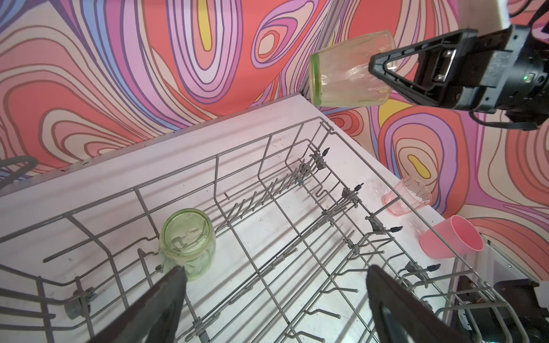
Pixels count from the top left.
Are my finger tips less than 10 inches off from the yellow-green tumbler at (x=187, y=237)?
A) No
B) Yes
B
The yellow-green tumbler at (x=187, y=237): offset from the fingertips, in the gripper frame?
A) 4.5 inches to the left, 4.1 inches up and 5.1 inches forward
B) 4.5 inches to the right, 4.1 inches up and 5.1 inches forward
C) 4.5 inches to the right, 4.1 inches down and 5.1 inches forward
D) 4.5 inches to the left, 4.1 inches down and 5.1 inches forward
D
